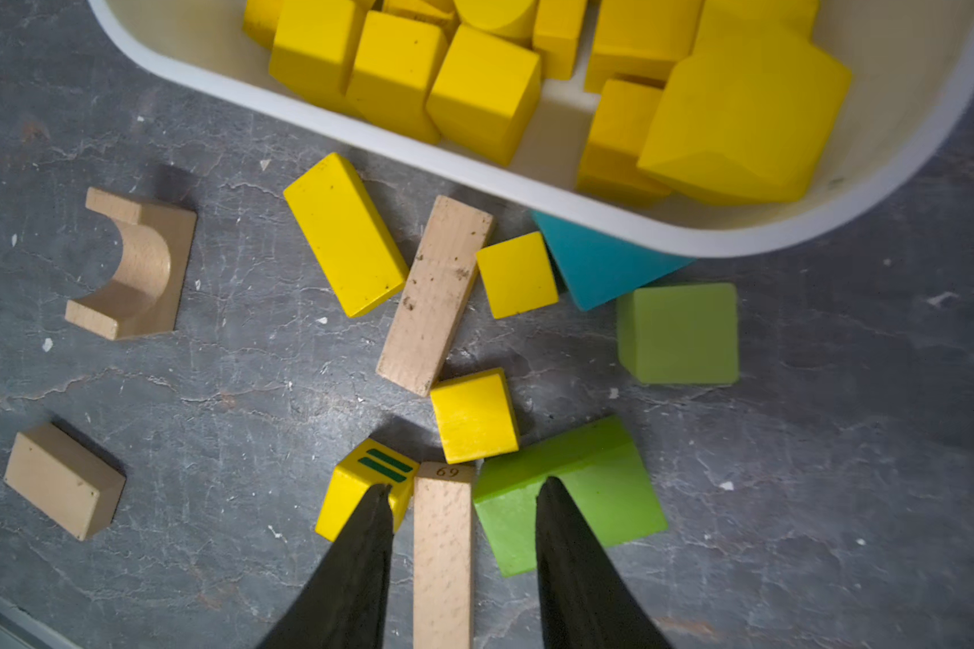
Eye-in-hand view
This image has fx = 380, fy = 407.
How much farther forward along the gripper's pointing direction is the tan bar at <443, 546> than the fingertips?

1.5 inches

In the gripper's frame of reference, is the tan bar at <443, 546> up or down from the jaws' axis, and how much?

2.8 inches down

